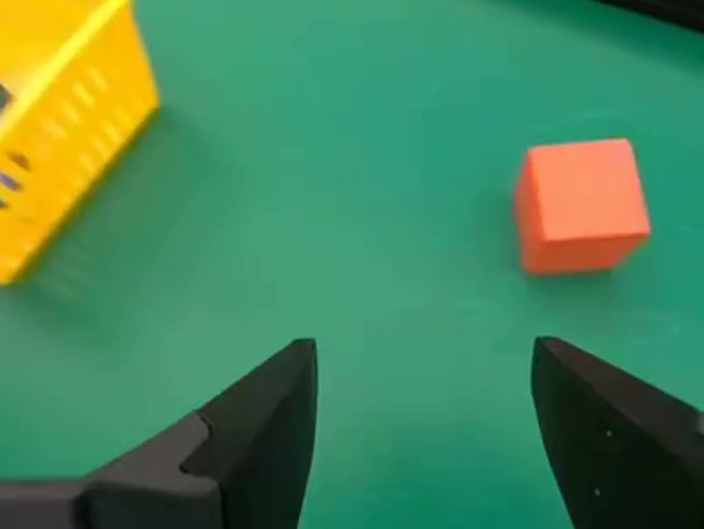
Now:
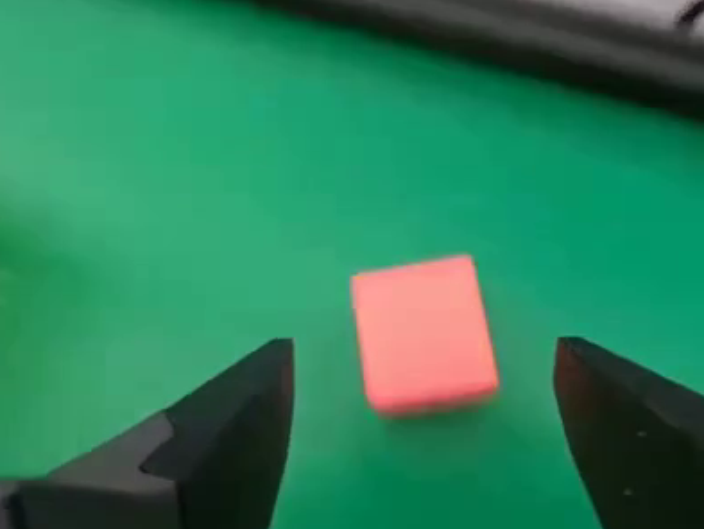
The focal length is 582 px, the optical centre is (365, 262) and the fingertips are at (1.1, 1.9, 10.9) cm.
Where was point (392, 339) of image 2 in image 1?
[561, 195]
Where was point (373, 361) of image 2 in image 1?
[545, 209]
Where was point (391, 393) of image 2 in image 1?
[560, 234]
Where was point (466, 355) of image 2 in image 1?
[623, 211]
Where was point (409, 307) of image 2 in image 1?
[576, 172]
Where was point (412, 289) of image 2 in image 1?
[579, 160]
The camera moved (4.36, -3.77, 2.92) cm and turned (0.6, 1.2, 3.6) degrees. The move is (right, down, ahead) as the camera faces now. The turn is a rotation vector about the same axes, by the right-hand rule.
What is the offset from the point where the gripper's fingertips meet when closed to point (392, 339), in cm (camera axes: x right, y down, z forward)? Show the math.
Same point in image 1: (561, 195)
Lens distortion: small
Corrected for the turn = (561, 195) rotated by (-0.6, -1.2, -3.6) degrees = (543, 190)
Shift in x = 543 - 392 = 151 px
Pixels from centre = 543 - 365 = 178 px
Depth = (focal length * move right - pixels from centre * move ahead) / shift = (582 * 4.36 - 178 * 2.92) / 151 = (2537.52 - 519.76) / 151 = 2017.76 / 151 = 13.4 cm
Right of the camera = (x - centre x) * depth / focal length = (392 - 365) * 13.4 / 582 = 0.6 cm
Down from the camera = (y - centre y) * depth / focal length = (339 - 262) * 13.4 / 582 = 1.8 cm
From the fingertips = (right, down, depth) - fingertips = (0.6, 1.8, 13.4) - (1.1, 1.9, 10.9) = (-0.5, -0.1, 2.5) cm
Is that point where the fingertips would close? no
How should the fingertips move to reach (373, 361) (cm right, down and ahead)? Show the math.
Same point in image 1: (545, 209)
Lens distortion: small
Corrected for the turn = (545, 209) rotated by (-0.6, -1.2, -3.6) degrees = (528, 205)
Shift in y = 205 - 361 = -156 px
Pixels from centre = 205 - 262 = -57 px
Depth = (focal length * move down - pixels from centre * move ahead) / shift = (582 * (-3.77) - (-57) * 2.92) / (-156) = (-2194.14 - (-166.44)) / (-156) = -2027.7 / (-156) = 13.0 cm
Right of the camera = (x - centre x) * depth / focal length = (373 - 365) * 13.0 / 582 = 0.2 cm
Down from the camera = (y - centre y) * depth / focal length = (361 - 262) * 13.0 / 582 = 2.2 cm
From the fingertips = (right, down, depth) - fingertips = (0.2, 2.2, 13.0) - (1.1, 1.9, 10.9) = (-0.9, 0.3, 2.1) cm
Is that point where the fingertips would close? no
